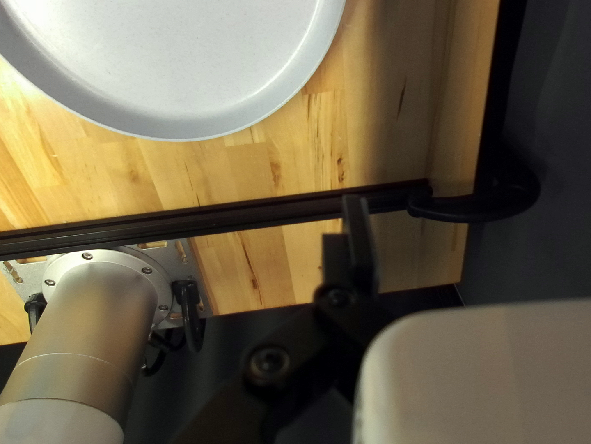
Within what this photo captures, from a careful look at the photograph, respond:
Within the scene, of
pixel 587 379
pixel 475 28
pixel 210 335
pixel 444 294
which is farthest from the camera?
pixel 210 335

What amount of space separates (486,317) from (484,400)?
17 millimetres

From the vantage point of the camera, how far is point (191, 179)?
1.293 ft

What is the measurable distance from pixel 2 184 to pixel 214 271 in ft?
0.670

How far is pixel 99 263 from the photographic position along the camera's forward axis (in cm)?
42.5

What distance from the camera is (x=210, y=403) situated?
0.292 feet

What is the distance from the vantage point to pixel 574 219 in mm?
393

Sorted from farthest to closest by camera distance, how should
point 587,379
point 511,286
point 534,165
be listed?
point 511,286 > point 534,165 > point 587,379

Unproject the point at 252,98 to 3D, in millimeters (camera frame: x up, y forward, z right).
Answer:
(99, 351, -34)

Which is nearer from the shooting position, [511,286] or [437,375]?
[437,375]

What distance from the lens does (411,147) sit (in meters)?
0.387

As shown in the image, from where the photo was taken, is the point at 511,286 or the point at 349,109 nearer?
the point at 349,109

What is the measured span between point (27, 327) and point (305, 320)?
507mm

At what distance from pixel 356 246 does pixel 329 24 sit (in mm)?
246

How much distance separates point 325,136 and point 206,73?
4.33 inches

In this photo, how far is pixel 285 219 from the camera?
1.348ft

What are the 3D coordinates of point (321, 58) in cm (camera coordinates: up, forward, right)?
(11.9, 31.8, 1.9)

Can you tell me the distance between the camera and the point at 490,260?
1.806 ft

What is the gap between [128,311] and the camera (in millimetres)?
398

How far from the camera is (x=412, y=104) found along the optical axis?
36.2 cm

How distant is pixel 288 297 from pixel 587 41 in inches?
14.58

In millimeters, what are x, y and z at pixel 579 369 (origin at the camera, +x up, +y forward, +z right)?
(-22, 65, 43)

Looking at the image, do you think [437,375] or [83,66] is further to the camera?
[83,66]
